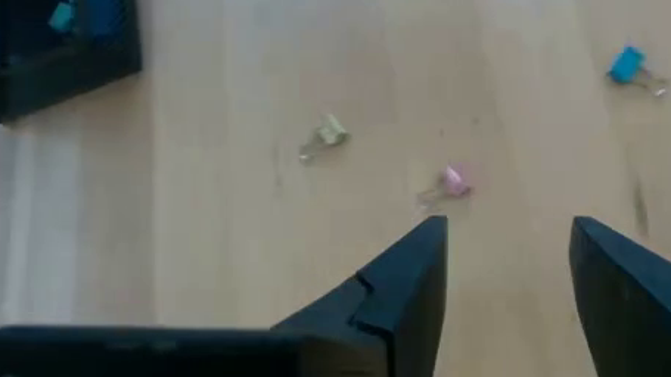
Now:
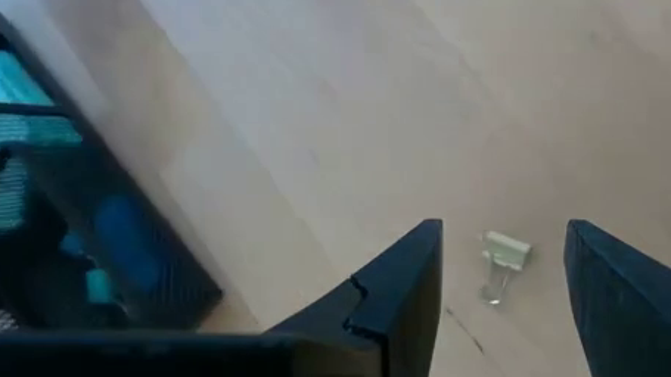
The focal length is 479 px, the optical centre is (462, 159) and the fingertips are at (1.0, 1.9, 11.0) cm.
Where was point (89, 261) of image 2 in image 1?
out of view
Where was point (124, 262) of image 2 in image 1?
[90, 10]
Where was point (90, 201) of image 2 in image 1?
out of view
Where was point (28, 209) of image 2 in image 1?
out of view
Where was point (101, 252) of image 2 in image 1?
out of view
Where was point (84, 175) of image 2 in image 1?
out of view
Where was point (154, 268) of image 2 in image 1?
[107, 24]
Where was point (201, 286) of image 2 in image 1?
[131, 52]
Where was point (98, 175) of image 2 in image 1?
out of view
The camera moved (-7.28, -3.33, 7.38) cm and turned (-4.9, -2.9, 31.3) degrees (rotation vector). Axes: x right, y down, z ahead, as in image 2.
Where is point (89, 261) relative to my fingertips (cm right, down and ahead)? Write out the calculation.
In image 1: out of view, so can't triangulate
Estimated depth ~ 21.9 cm
Right of the camera ~ -17.3 cm
Down from the camera ~ 4.7 cm
Offset = (right, down, depth) - fingertips = (-17.3, 4.7, 21.9) - (1.0, 1.9, 11.0) = (-18.3, 2.8, 10.9) cm
Would closing now pinch that exact spot? no
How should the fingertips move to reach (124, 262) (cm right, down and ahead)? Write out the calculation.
In image 1: (90, 10)
Lens distortion: small
With the camera's turn undone = (90, 10) rotated by (4.9, 2.9, -31.3) degrees = (90, 178)
Shift in y = 178 - 262 = -84 px
Pixels from centre = 178 - 159 = 19 px
Depth = (focal length * move down - pixels from centre * move ahead) / shift = (479 * (-3.33) - 19 * 7.38) / (-84) = (-1595.07 - 140.22) / (-84) = -1735.29 / (-84) = 20.7 cm
Right of the camera ~ -14.8 cm
Down from the camera ~ 4.5 cm
Offset = (right, down, depth) - fingertips = (-14.8, 4.5, 20.7) - (1.0, 1.9, 11.0) = (-15.8, 2.6, 9.7) cm
Would closing now pinch that exact spot? no
